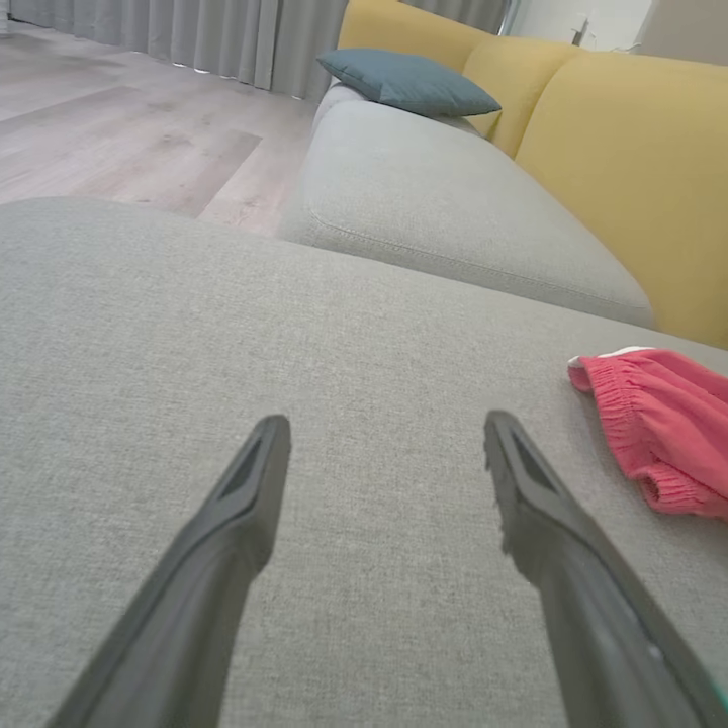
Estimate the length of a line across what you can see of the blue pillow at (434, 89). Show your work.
Physical span ≈ 64.5 cm
Opposite edges: (321, 56), (500, 109)
Span in the image = √((500 − 321)² + (109 − 56)²) = 187 px
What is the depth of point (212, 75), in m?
3.201
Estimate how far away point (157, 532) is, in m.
0.187
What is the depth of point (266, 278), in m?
0.366
